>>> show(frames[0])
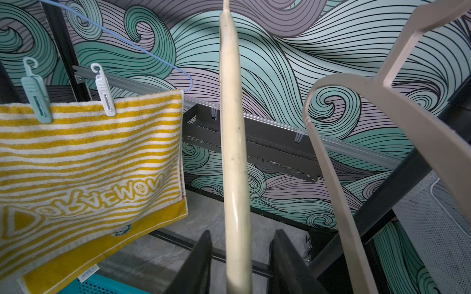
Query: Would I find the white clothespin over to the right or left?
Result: left
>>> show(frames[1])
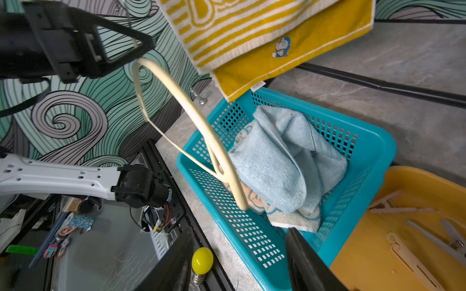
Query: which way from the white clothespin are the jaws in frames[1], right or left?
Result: left
